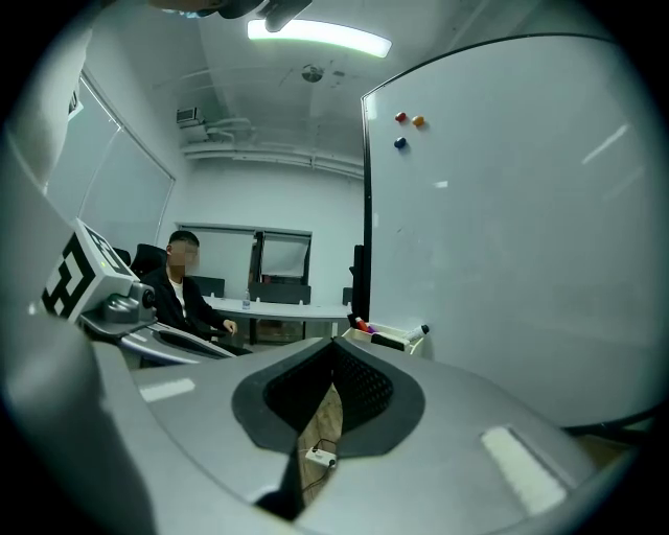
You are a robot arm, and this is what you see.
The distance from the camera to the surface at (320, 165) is 2.0 m.
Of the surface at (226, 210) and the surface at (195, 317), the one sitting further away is the surface at (226, 210).
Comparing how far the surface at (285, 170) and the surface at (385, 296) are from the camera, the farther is the surface at (285, 170).
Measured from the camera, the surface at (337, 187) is 2.3 m away.
